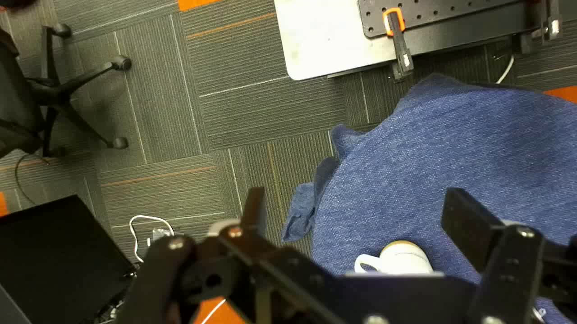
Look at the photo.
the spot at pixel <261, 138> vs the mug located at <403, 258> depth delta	90 centimeters.
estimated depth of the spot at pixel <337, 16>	60 centimeters.
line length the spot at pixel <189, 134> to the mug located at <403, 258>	119 centimeters.
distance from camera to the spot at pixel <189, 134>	149 centimeters.
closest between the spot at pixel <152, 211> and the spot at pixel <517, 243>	The spot at pixel <517, 243>.
